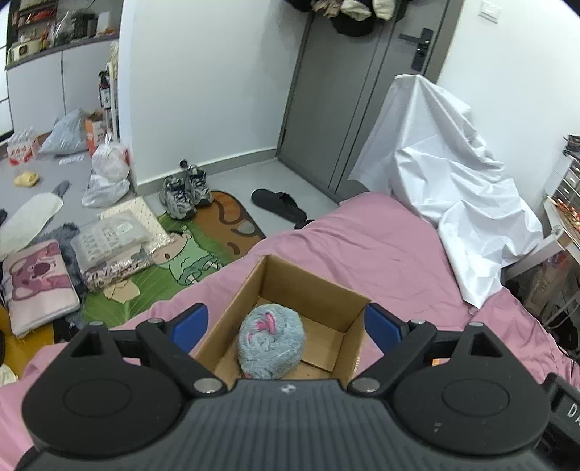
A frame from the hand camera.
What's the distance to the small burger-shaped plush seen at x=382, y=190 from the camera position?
not in the image
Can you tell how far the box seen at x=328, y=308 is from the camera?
approx. 0.361 meters
